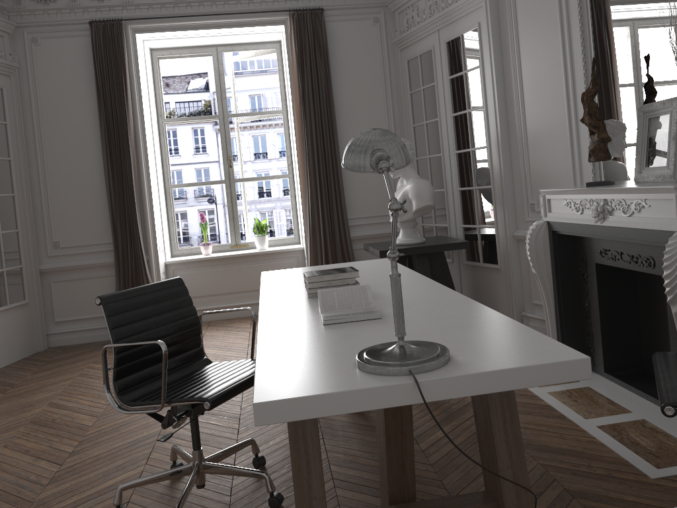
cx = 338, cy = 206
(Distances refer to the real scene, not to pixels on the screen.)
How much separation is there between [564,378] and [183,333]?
1.71 m

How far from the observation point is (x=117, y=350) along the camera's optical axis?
232cm

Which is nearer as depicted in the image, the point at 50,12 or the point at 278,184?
the point at 50,12

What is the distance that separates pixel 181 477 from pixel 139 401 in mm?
675

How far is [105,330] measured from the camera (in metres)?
5.79

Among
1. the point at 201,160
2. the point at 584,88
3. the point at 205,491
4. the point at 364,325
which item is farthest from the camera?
the point at 201,160

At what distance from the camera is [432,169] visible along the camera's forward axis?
5.64m

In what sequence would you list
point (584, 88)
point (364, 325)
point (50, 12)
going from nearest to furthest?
point (364, 325) → point (584, 88) → point (50, 12)

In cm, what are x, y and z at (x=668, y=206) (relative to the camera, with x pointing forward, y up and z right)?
(261, 0, 147)

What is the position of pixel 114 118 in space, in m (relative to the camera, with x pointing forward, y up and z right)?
(5.71, 0.86, -2.19)

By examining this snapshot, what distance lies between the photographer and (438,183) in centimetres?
558

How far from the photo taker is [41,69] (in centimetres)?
571

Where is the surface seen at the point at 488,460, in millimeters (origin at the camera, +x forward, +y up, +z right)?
(1918, -832, 494)

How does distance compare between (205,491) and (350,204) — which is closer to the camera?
(205,491)

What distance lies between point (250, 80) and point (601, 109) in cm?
670

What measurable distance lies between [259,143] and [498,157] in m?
5.48

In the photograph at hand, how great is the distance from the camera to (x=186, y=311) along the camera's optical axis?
2701 mm

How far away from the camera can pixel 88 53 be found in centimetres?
576

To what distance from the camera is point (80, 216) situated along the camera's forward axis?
18.9 feet

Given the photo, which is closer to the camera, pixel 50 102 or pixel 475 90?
pixel 475 90

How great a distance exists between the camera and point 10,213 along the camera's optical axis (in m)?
5.37

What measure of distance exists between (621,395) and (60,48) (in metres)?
5.60

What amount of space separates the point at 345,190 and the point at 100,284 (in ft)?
8.62
